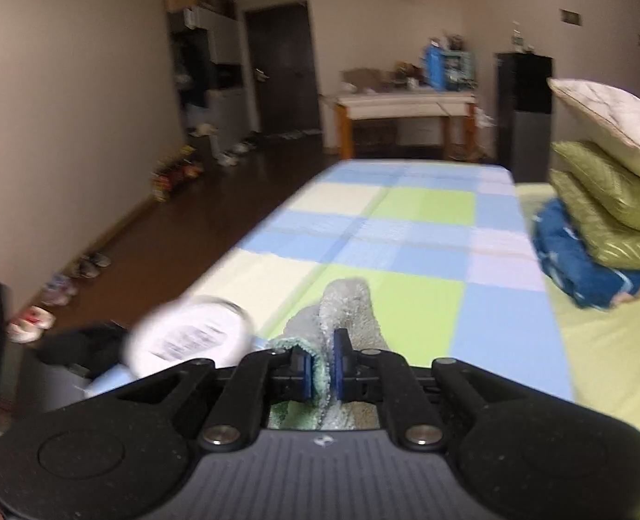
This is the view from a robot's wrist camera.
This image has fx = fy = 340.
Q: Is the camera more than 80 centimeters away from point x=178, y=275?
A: yes
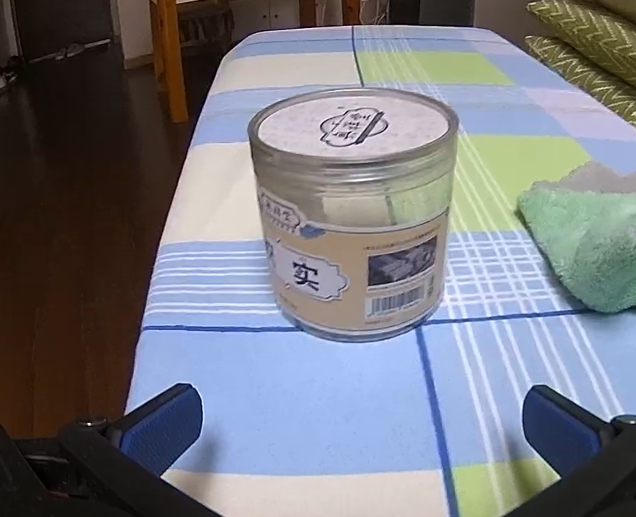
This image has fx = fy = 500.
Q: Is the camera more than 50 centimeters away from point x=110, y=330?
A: yes
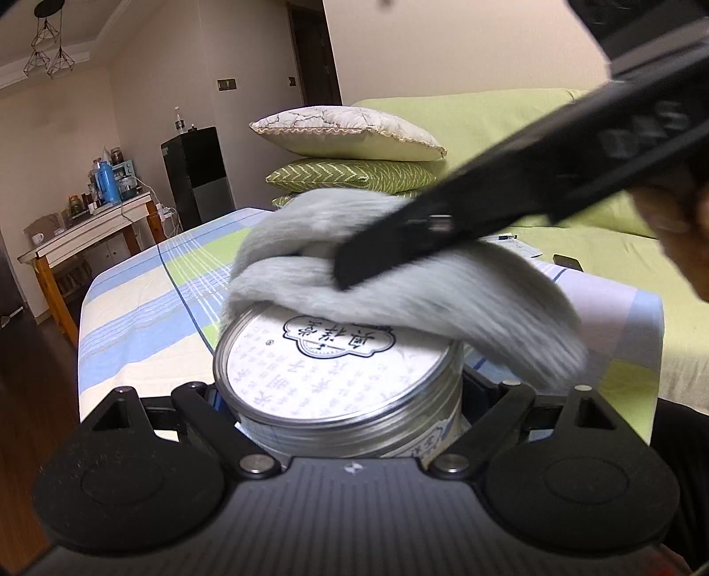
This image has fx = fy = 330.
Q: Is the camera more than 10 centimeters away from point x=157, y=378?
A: yes
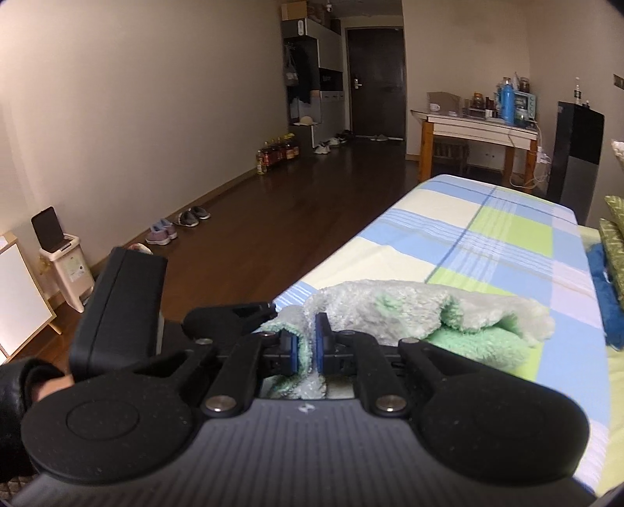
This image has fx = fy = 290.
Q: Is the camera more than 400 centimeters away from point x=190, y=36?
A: no
